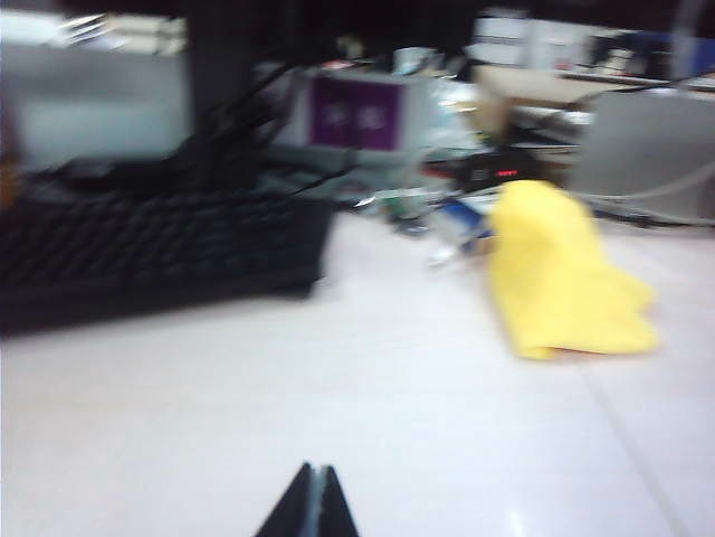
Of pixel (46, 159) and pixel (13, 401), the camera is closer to pixel (13, 401).
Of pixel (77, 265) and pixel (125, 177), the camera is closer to pixel (77, 265).
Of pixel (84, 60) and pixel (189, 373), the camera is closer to pixel (189, 373).
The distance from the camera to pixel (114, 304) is 40.5 centimeters.
